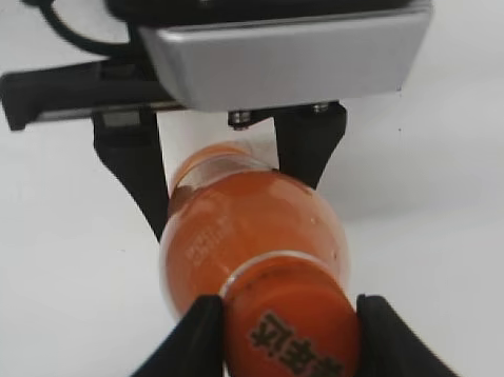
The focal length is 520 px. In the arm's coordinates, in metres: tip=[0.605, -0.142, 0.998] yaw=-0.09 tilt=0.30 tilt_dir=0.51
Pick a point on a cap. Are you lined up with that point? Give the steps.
Cap: pixel (292, 350)
Spot straight below the gripper: (291, 338)
Gap right in the image ≈ -0.003 m
Gap up in the image ≈ 0.005 m (measured in the arm's xy plane; from this camera angle, the point appears below the landing spot)
Image right, in the arm's axes = (cos(yaw), sin(yaw)) = (cos(-0.09), sin(-0.09)) = (0.996, -0.090)
Image up, in the arm's axes = (-sin(yaw), cos(yaw)) = (0.090, 0.996)
Move = gap right × image right + gap up × image up = -0.003 × (0.996, -0.090) + 0.005 × (0.090, 0.996) = (-0.003, 0.005) m
Goal = tip + move = (0.605, -0.142) + (-0.003, 0.005) = (0.602, -0.137) m
Distance to move = √((-0.003)² + 0.005²) = 0.006 m
Lined up (within 0.02 m)? 0.006 < 0.02, so yes
